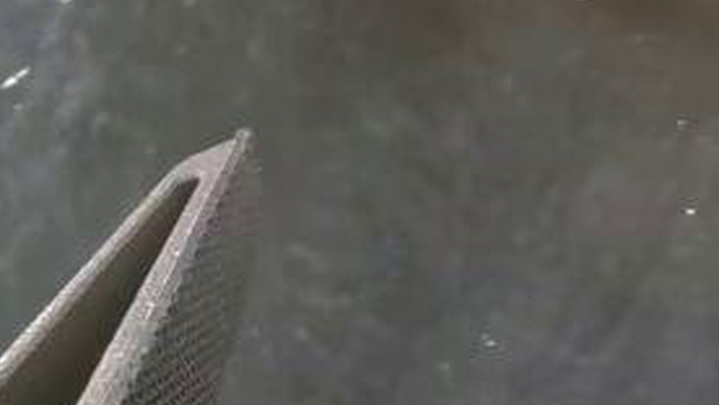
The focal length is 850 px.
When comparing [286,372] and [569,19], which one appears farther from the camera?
[286,372]

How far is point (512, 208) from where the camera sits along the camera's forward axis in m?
0.276

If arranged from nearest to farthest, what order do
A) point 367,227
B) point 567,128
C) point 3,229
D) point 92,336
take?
point 92,336 → point 567,128 → point 367,227 → point 3,229

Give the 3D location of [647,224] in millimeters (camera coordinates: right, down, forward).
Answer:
(93, 7, 260)

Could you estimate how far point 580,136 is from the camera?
27.0 cm

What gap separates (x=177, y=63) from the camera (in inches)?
12.60

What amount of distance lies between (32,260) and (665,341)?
22.9cm

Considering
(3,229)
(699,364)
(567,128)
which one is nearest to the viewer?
(699,364)

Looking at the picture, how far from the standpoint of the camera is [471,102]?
0.283 m

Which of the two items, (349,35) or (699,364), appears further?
(349,35)

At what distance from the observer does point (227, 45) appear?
1.032 feet

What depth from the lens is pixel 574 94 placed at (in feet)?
0.891

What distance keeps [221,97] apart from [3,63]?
90mm

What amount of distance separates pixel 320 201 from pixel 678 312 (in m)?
0.126

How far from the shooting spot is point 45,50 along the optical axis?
33.8 cm

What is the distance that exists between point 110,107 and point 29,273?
0.222ft

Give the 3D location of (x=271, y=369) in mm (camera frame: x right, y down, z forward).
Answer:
(-29, 58, 299)

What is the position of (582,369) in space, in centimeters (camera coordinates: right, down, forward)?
(7.2, 5.4, 26.4)

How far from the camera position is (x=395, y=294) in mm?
287

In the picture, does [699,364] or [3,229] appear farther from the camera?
[3,229]

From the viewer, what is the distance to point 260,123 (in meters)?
0.308

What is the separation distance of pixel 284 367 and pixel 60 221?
10.1 cm

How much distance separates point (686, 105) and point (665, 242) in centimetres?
4.5
